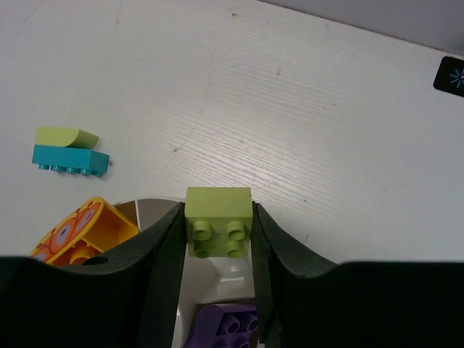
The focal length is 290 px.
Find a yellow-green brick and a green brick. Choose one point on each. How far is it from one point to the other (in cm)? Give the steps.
Yellow-green brick: pixel (60, 137), depth ≈ 28.0 cm
Green brick: pixel (218, 212), depth ≈ 13.3 cm
Gap across the image ≈ 17.4 cm
Depth gap = 28.0 - 13.3 = 14.7 cm
Straight-line distance = sqrt(gap across the image^2 + depth gap^2) = sqrt(17.4^2 + 14.7^2) = 22.8 cm
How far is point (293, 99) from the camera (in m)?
0.281
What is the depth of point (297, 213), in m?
0.270
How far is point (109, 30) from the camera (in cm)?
31.9
